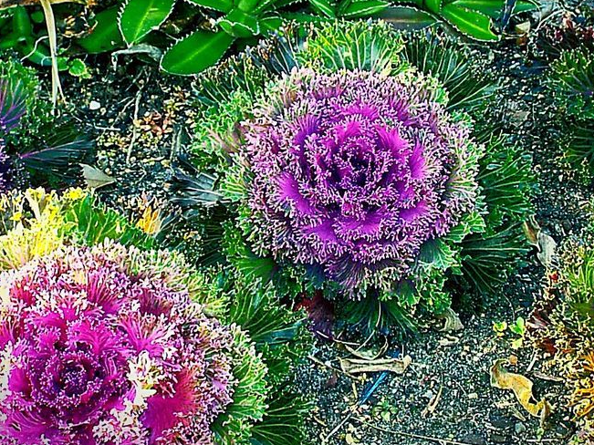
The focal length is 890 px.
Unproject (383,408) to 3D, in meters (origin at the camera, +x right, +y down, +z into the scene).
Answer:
(0.15, 0.31, 1.50)

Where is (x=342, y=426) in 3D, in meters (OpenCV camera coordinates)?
(0.08, 0.34, 1.48)

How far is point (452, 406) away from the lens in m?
1.49

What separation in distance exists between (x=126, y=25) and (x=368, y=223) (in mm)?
681

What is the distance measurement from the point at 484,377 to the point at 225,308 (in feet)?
1.62

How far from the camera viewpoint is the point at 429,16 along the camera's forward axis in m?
1.84

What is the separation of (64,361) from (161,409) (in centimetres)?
14

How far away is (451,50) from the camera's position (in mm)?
1561

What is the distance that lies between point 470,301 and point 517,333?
106 mm

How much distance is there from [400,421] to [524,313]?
31cm

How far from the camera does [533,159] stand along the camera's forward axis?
1758 mm

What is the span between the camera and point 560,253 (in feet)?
5.17

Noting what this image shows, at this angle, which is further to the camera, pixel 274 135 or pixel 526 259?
pixel 526 259

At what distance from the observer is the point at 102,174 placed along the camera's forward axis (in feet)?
5.73

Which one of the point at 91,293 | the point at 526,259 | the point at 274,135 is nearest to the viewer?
the point at 91,293

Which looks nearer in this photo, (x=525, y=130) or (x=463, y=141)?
(x=463, y=141)

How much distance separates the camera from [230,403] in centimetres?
120

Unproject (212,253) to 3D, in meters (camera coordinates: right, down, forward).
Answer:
(-0.14, 0.05, 1.50)

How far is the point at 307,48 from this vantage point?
1519 mm

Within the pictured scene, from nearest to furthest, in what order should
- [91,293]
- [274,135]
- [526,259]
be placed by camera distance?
1. [91,293]
2. [274,135]
3. [526,259]

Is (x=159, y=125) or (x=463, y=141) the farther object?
(x=159, y=125)

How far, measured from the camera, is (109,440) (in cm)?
113

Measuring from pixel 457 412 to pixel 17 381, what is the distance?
0.71 metres
